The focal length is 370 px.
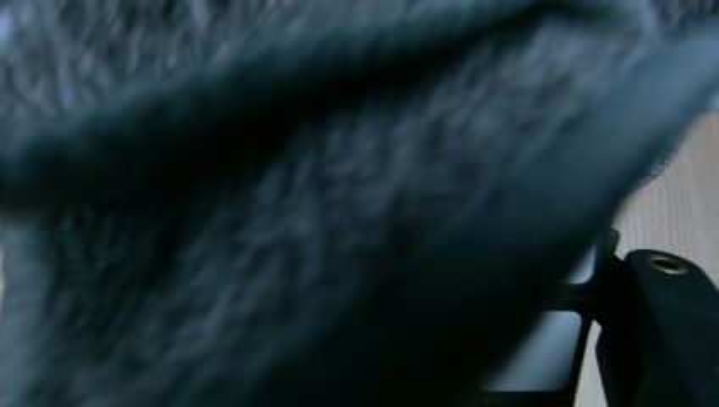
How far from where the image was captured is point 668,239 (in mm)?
138

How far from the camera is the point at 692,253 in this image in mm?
134

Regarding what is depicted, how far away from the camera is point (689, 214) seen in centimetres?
14.0

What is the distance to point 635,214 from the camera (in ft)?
0.469

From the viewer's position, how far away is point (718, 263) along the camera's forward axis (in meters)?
0.132

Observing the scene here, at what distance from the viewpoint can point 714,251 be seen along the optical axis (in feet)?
0.439

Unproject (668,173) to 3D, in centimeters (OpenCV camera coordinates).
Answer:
(12.6, -1.2, 14.8)

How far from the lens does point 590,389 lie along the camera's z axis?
0.119 meters

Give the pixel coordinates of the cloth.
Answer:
[295,211]

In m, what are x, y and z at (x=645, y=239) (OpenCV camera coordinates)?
(0.110, 0.014, 0.139)

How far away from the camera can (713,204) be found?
5.54 inches
